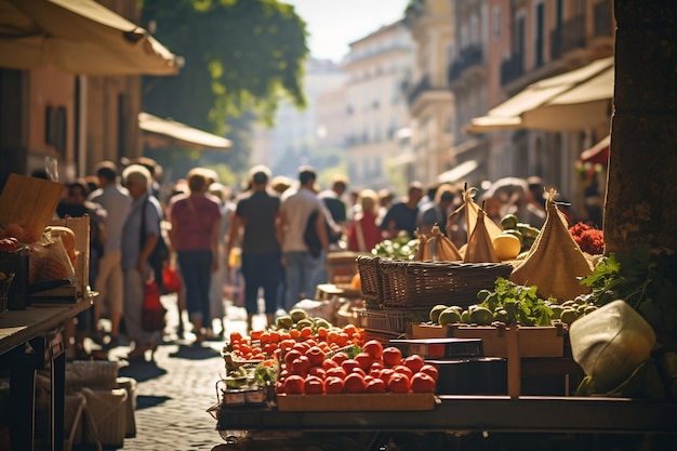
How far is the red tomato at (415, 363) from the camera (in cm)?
634.0
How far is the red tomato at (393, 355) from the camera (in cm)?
648.4
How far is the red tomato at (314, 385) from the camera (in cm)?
615.6
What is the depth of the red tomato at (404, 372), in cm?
623.0
